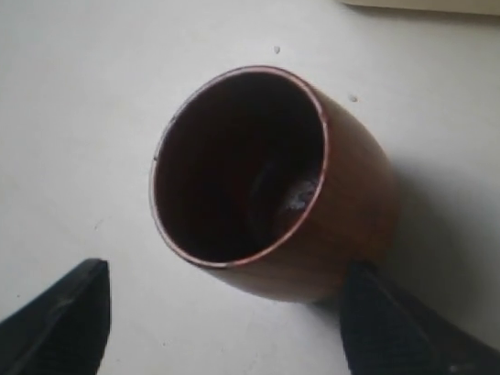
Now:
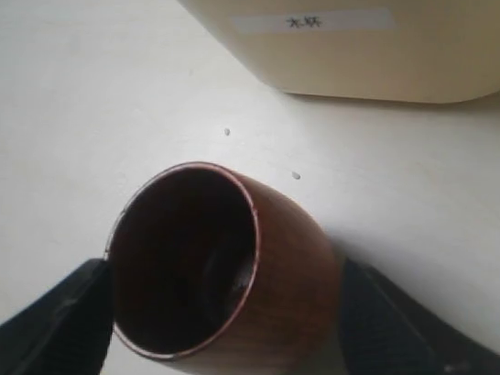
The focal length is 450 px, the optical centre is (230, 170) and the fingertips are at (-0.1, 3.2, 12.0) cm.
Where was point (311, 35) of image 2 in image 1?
out of view
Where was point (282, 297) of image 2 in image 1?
[344, 215]
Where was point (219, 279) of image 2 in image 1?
[264, 199]
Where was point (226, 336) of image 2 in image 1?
[285, 248]
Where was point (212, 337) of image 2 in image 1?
[270, 248]
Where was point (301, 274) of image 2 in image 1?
[366, 192]
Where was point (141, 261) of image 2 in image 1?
[189, 173]
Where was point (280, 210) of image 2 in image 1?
[349, 122]
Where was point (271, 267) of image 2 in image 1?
[337, 179]
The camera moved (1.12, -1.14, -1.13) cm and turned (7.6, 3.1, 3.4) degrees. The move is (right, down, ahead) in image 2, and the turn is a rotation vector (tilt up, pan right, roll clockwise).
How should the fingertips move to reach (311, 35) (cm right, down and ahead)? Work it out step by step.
Match in image 1: out of view, so can't triangulate
Depth ≈ 17.6 cm
Right of the camera = (x − centre x) × depth / focal length = (311 − 230) × 17.6 / 450 = 3.2 cm
Down from the camera = (y − centre y) × depth / focal length = (35 − 170) × 17.6 / 450 = -5.3 cm
Offset = (right, down, depth) − fingertips = (3.2, -5.3, 17.6) − (-0.1, 3.2, 12.0) = (3.3, -8.5, 5.6) cm
Is that point where the fingertips would close? no
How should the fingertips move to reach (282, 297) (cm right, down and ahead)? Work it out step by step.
Match in image 1: (344, 215)
Lens distortion: small
With the camera's turn undone = (344, 215) rotated by (-7.6, -3.1, -3.4) degrees = (325, 269)
Disparity in x = 325 − 282 = 43 px
Pixels from centre = 325 − 230 = 95 px
Depth = (focal length × move right − pixels from centre × move ahead) / disparity = (450 × 1.12 − 95 × (-1.13)) / 43 = (504 − (-107.35)) / 43 = 611.35 / 43 = 14.2 cm
Right of the camera = (x − centre x) × depth / focal length = (282 − 230) × 14.2 / 450 = 1.6 cm
Down from the camera = (y − centre y) × depth / focal length = (297 − 170) × 14.2 / 450 = 4.0 cm
Offset = (right, down, depth) − fingertips = (1.6, 4.0, 14.2) − (-0.1, 3.2, 12.0) = (1.7, 0.8, 2.2) cm
Is that point where the fingertips would close? no
